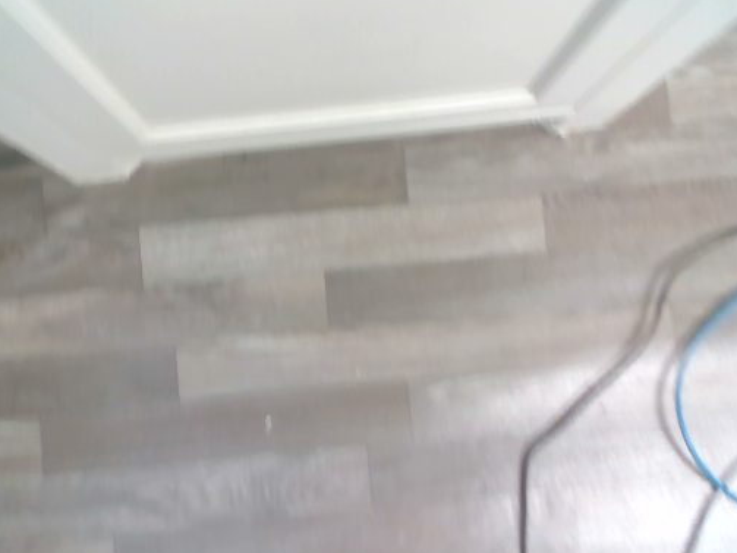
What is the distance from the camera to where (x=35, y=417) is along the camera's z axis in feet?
3.280

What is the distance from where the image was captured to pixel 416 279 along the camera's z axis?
1027 mm

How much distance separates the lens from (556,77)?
0.803 m

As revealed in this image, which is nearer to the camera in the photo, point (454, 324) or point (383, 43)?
point (383, 43)

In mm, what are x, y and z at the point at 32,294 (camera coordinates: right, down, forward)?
(-380, 20, 1002)

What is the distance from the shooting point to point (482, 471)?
3.364ft

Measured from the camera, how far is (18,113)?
0.718 metres

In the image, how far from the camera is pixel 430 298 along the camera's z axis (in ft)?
3.370

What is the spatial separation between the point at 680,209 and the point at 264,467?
22.20 inches

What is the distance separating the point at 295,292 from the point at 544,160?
1.074ft

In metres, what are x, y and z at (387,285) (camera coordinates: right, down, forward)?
(0.022, 0.010, 1.025)

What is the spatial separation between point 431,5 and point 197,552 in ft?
2.206

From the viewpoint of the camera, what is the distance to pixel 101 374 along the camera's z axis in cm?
100.5

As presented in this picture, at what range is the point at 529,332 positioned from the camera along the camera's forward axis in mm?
1032

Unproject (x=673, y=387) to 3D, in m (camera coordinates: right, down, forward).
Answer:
(0.350, 0.128, 1.040)

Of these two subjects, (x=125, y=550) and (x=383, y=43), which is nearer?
(x=383, y=43)

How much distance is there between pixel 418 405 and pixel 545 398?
0.481ft

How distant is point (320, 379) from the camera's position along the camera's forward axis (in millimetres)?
1018

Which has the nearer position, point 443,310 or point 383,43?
point 383,43

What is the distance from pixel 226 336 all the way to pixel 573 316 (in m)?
0.400

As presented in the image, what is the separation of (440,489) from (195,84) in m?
0.544
